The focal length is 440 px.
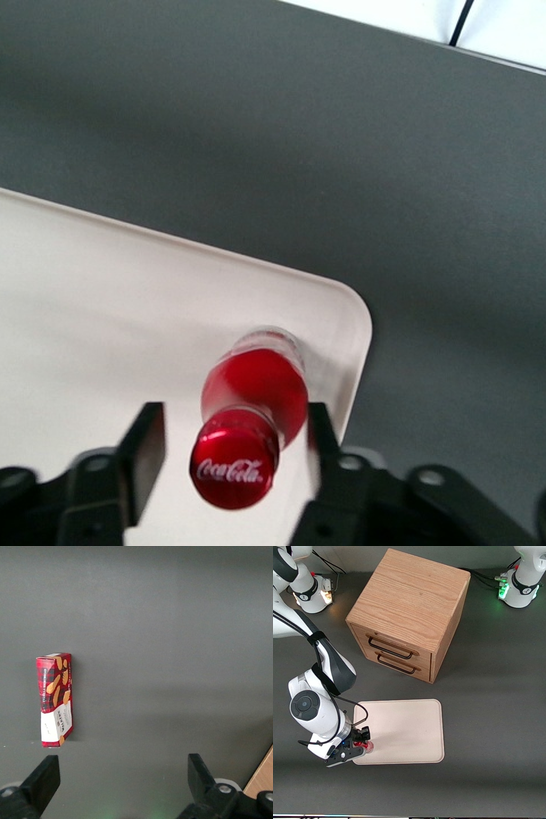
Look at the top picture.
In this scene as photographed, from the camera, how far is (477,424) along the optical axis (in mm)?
315

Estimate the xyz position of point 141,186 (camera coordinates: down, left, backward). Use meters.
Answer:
(-0.065, 0.099, -0.324)

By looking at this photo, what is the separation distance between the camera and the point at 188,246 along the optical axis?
32.2 centimetres

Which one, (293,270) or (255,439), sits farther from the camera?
(293,270)

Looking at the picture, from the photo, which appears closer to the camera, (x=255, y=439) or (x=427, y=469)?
(x=427, y=469)

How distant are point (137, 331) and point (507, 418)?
0.274 meters

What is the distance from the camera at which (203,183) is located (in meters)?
0.323

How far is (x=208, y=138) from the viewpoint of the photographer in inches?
12.75

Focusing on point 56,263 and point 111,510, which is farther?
point 56,263

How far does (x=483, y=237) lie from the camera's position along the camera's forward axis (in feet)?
1.042

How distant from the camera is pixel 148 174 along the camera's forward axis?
1.064 ft

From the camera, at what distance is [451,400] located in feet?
1.036

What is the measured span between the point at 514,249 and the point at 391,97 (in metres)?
0.141

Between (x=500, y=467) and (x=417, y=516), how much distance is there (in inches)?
10.58

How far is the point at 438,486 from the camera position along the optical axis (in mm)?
97

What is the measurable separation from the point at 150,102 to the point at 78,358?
7.88 inches

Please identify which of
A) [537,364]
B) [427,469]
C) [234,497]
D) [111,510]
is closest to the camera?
[111,510]

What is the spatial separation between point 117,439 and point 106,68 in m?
0.280

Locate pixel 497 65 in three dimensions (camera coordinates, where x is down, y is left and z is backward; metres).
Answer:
(-0.150, -0.162, -0.320)

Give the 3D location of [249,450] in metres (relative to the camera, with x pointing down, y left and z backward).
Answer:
(0.053, 0.007, -0.130)

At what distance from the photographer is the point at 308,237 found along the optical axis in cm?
32.1

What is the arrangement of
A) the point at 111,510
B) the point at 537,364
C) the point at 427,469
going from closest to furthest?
the point at 111,510
the point at 427,469
the point at 537,364

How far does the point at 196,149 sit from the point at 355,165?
11.8cm
